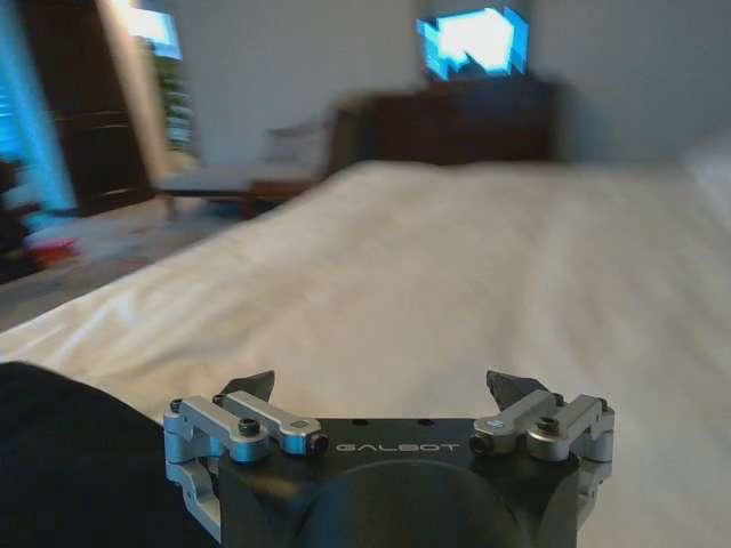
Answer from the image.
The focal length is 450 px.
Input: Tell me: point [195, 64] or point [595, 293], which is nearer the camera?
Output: point [595, 293]
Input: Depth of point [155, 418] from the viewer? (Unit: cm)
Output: 40.5cm
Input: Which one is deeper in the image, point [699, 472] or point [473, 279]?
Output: point [473, 279]
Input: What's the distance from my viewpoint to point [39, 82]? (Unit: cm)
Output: 387.7cm
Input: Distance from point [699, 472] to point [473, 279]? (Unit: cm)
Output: 32.7cm
